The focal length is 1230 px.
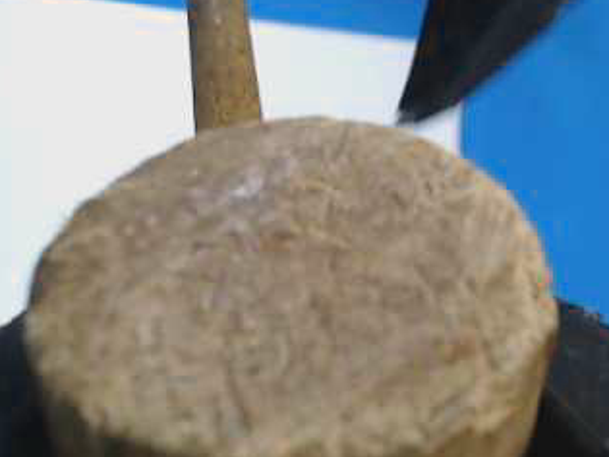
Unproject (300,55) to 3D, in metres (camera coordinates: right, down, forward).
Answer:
(-0.002, -0.076, 0.543)

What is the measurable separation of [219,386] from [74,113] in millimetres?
427

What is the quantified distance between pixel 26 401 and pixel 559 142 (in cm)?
43.2

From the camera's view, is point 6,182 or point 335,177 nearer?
point 335,177

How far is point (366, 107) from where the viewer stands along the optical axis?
1.707 feet

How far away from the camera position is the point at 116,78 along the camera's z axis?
519 mm

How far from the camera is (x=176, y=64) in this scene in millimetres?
529

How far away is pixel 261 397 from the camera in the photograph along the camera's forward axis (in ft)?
0.275

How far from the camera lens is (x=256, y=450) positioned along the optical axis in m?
0.081

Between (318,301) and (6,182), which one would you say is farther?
(6,182)

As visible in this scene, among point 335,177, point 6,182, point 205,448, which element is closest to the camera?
point 205,448

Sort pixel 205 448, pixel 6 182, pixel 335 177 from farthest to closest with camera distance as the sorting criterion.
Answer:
pixel 6 182
pixel 335 177
pixel 205 448

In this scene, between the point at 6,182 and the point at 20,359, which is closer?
the point at 20,359

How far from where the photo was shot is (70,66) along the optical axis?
52.2 cm

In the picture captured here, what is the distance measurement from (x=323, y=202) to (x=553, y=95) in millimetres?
458

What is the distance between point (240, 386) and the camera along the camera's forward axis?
3.34 inches

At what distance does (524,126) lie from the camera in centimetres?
52.3

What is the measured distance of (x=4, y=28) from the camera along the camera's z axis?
53.7cm

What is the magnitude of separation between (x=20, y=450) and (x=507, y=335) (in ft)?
0.153

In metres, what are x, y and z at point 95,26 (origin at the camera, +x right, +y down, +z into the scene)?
(-0.092, -0.089, 0.544)

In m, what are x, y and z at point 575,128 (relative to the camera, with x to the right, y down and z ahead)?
(0.115, -0.042, 0.526)

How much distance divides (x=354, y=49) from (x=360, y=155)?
45.1cm
